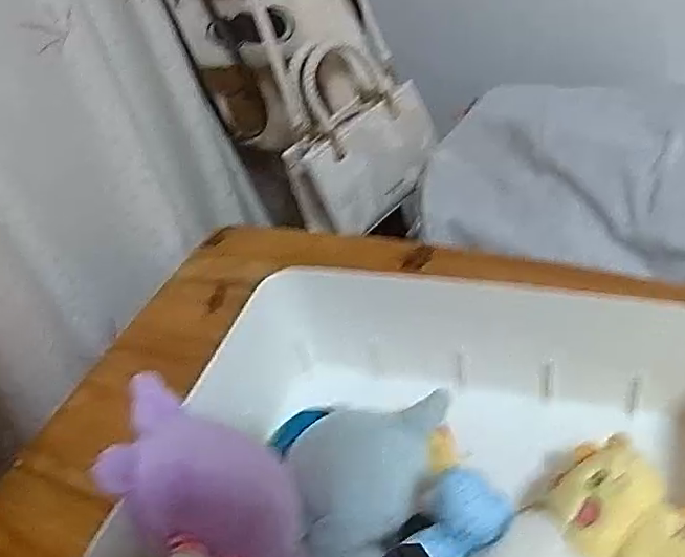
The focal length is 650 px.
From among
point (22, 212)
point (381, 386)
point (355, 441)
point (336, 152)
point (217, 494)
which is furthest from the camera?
point (336, 152)

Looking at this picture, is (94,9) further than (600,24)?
No

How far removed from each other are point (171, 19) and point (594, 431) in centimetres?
58.2

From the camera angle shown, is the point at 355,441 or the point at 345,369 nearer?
the point at 355,441

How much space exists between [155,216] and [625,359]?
1.408ft

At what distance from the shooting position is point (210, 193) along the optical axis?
0.733 meters

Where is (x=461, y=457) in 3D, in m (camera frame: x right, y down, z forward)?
(0.073, 0.102, 0.369)

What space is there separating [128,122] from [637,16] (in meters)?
0.720

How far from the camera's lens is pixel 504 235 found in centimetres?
64.6

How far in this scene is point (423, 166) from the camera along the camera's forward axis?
2.612 ft

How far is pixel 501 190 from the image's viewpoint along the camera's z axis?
0.692 m

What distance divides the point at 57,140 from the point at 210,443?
0.363 metres

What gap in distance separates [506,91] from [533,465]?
21.97 inches

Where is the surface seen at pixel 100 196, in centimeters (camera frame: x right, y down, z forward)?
(-21.5, -7.8, 55.6)

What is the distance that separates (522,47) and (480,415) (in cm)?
71.2

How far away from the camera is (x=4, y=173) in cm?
49.0

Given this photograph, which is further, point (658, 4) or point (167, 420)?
point (658, 4)

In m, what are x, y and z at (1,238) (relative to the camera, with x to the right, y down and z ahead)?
(-0.277, -0.040, 0.482)

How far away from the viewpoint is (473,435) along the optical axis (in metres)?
0.381

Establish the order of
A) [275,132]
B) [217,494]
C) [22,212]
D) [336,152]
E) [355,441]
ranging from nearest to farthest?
[217,494] → [355,441] → [22,212] → [336,152] → [275,132]

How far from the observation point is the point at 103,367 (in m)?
0.499

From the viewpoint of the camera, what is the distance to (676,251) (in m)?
0.592

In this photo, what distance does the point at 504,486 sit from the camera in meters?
0.348
